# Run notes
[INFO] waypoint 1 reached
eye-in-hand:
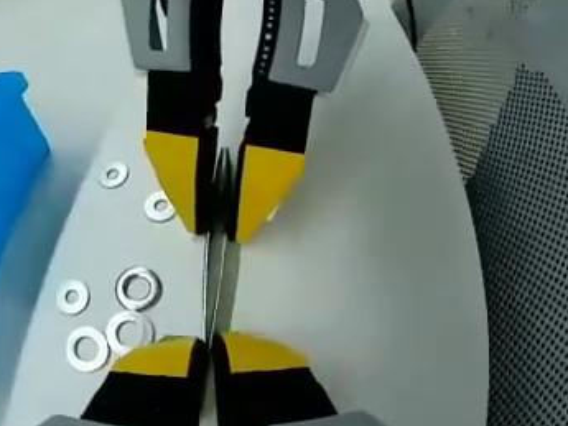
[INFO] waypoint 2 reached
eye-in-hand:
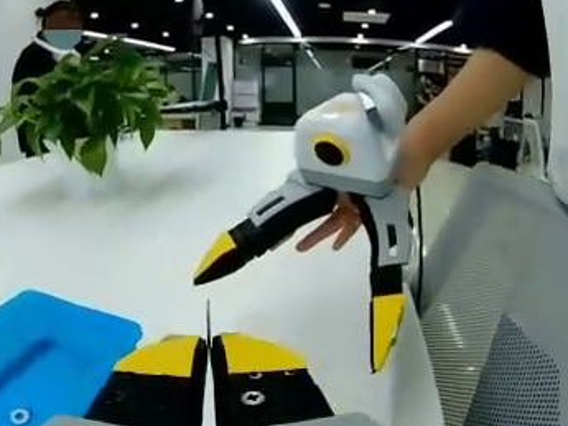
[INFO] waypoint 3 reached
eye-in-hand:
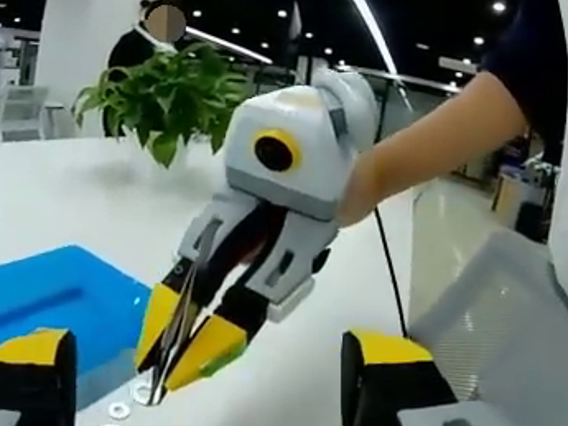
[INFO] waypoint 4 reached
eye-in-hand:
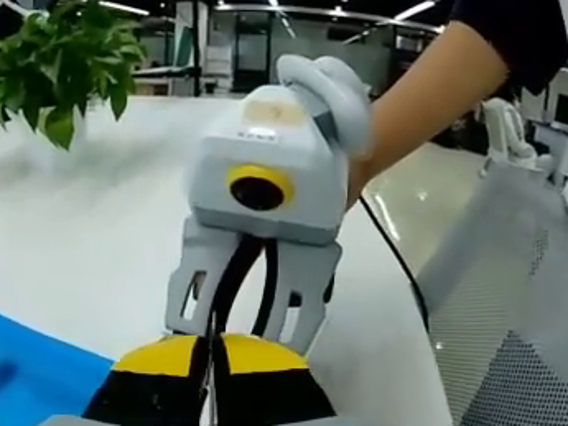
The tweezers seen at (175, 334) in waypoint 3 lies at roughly 6 inches from the camera.
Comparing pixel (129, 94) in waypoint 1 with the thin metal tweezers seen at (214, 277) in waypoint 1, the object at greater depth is pixel (129, 94) in waypoint 1.
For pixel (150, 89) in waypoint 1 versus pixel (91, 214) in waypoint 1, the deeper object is pixel (91, 214) in waypoint 1.
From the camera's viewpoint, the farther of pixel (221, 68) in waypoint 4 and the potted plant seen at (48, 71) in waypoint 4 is pixel (221, 68) in waypoint 4.
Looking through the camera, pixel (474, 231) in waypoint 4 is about 13 inches away.
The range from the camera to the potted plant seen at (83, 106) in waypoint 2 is 19 inches.
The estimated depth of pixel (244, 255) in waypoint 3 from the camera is 9 inches.
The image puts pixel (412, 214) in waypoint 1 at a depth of 6 inches.
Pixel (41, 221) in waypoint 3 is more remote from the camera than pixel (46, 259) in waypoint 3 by 6 inches.
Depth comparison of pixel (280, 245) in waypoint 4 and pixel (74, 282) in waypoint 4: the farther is pixel (74, 282) in waypoint 4.
